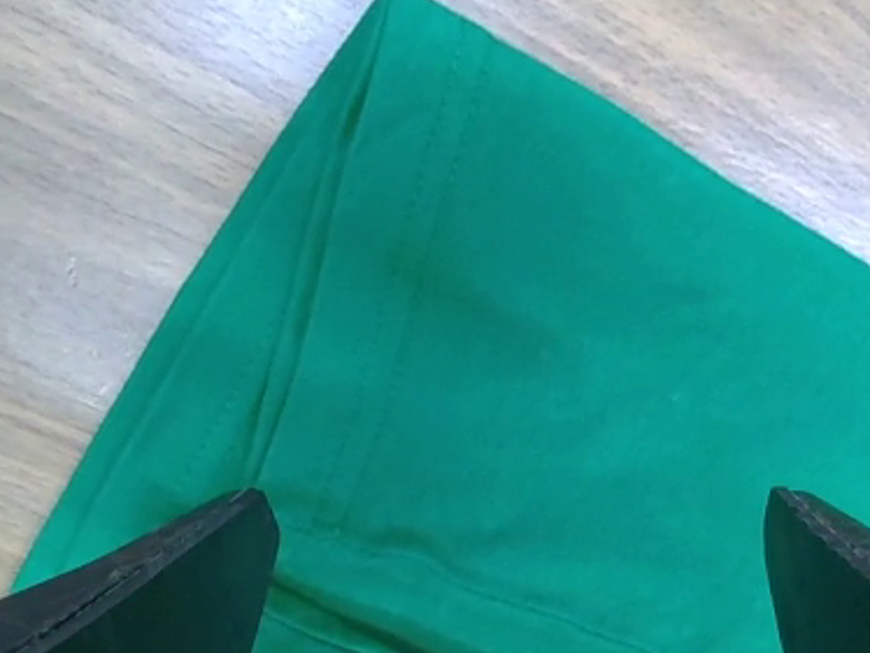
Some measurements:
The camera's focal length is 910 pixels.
Question: What's the camera depth reading for the green cloth located at 517,363 (metres)? Just the number.
Answer: 0.204

Question: gripper axis vs the green cloth located at 517,363: inside 0.013 m?
Answer: nope

